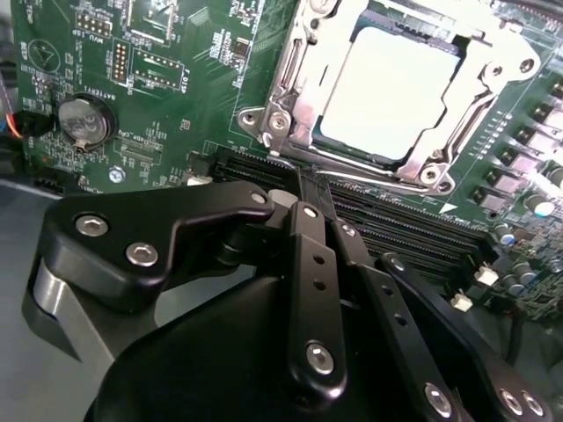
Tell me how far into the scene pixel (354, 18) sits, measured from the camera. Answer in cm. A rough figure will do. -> About 12 centimeters
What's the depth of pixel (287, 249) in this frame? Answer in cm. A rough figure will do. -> About 10 centimeters
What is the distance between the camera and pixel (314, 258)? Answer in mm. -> About 96 millimeters
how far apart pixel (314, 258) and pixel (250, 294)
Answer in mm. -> About 22 millimeters
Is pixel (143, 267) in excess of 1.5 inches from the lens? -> Yes
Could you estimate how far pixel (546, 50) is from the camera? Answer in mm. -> About 128 millimeters
